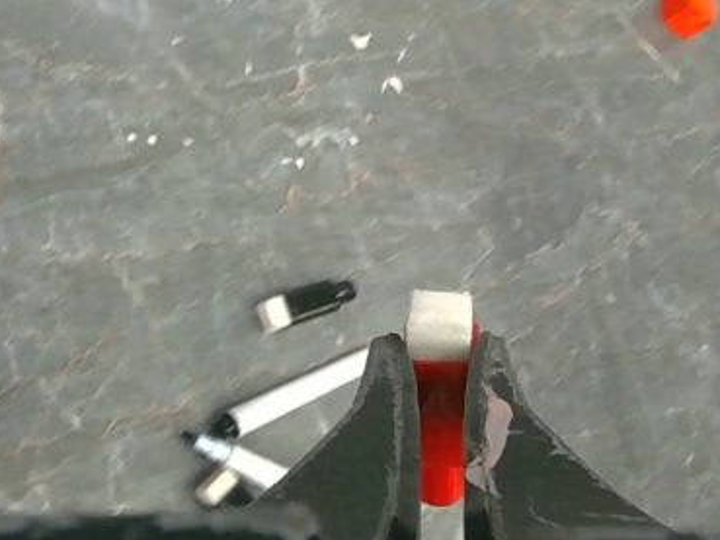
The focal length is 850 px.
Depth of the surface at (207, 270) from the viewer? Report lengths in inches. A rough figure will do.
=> 12
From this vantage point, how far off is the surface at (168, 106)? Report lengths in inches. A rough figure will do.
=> 13
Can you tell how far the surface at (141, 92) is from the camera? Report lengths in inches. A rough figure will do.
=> 13
